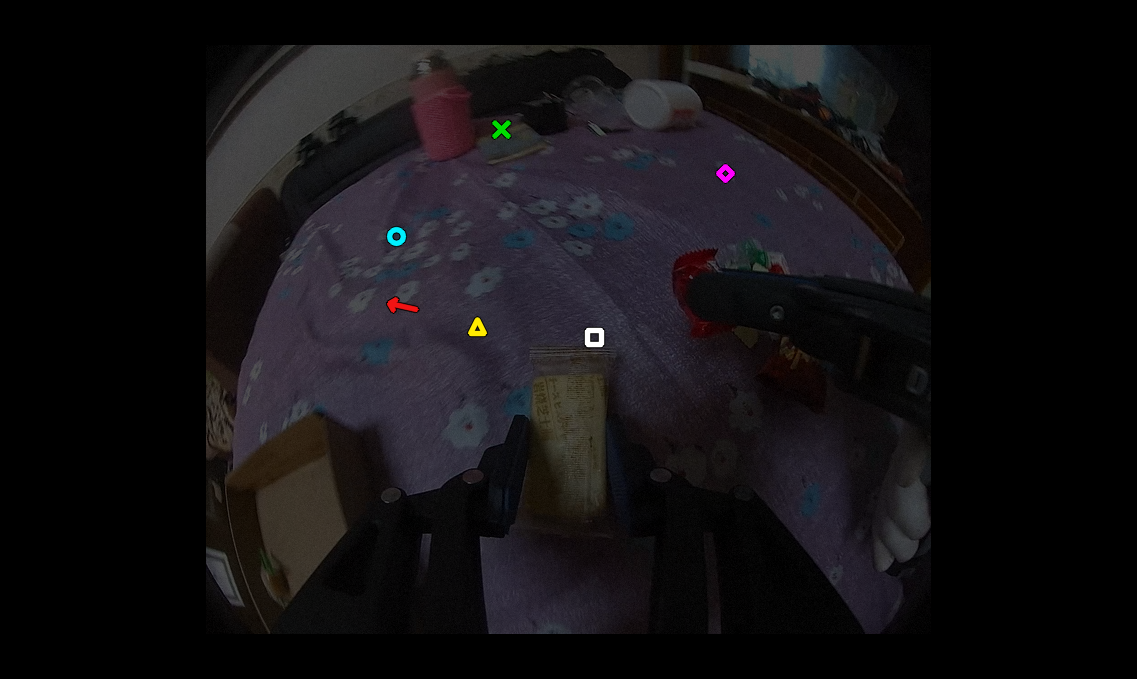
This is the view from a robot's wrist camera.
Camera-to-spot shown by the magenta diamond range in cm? about 24.1 cm
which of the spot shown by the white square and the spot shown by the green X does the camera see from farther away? the spot shown by the green X
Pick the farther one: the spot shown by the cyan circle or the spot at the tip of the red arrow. the spot shown by the cyan circle
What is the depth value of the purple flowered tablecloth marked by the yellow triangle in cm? about 16.0 cm
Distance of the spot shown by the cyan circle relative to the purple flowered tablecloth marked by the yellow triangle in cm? about 16.7 cm
